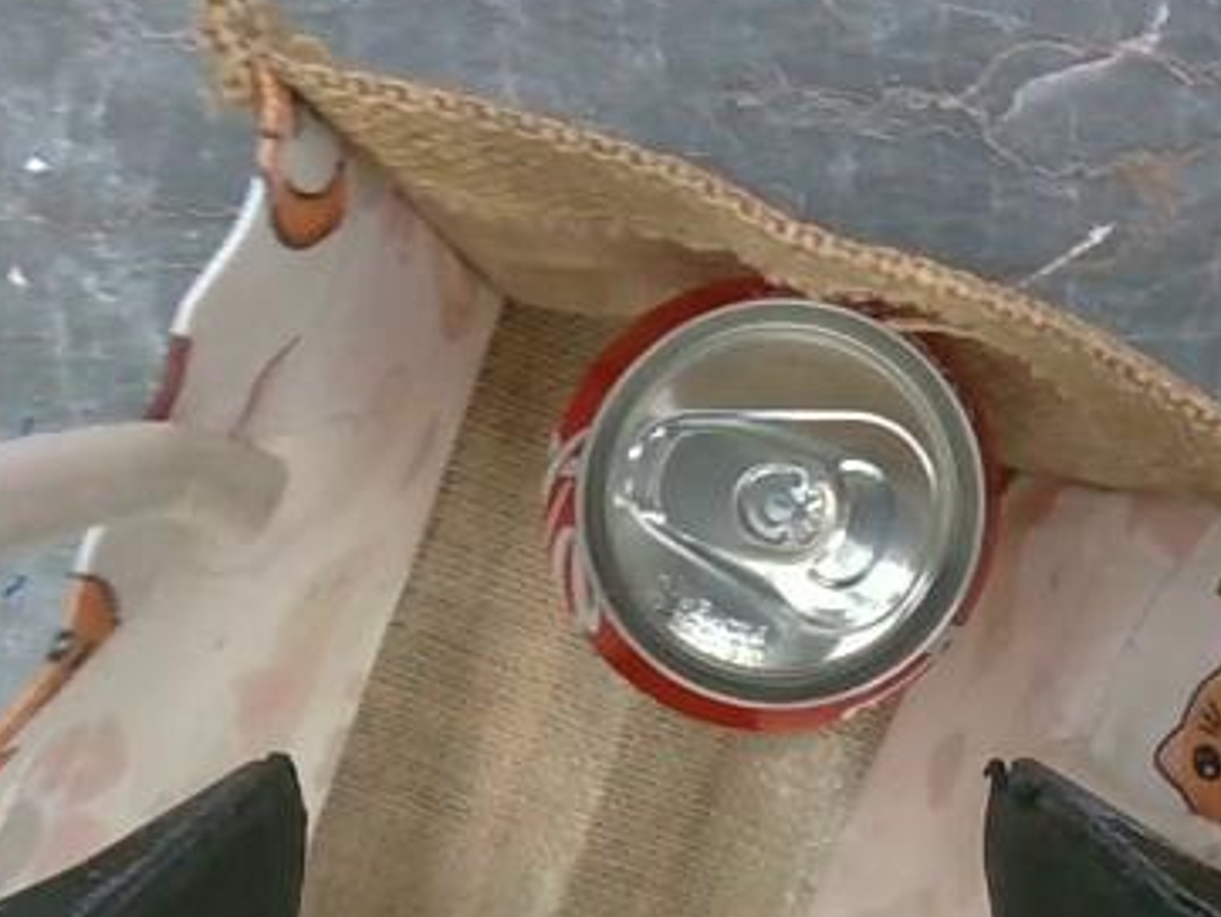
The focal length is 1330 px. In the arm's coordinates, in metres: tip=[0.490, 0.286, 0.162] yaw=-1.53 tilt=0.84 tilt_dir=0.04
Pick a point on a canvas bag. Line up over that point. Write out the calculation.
Canvas bag: at (590, 214)
Going straight down, the gripper lands at: (648, 702)
Error right in the picture ≈ -0.005 m
Error up in the picture ≈ 0.068 m
Picture right, in the arm's axes = (cos(yaw), sin(yaw)) = (cos(-1.53), sin(-1.53)) = (0.041, -0.999)
Picture up, in the arm's axes = (-sin(yaw), cos(yaw)) = (0.999, 0.041)
Move = error right × picture right + error up × picture up = -0.005 × (0.041, -0.999) + 0.068 × (0.999, 0.041) = (0.068, 0.008) m
Target = tip + move = (0.490, 0.286) + (0.068, 0.008) = (0.558, 0.294) m
Length of the move = √(0.068² + 0.008²) = 0.068 m
Lined up already (within 0.02 m)? 0.068 ≥ 0.02, so no
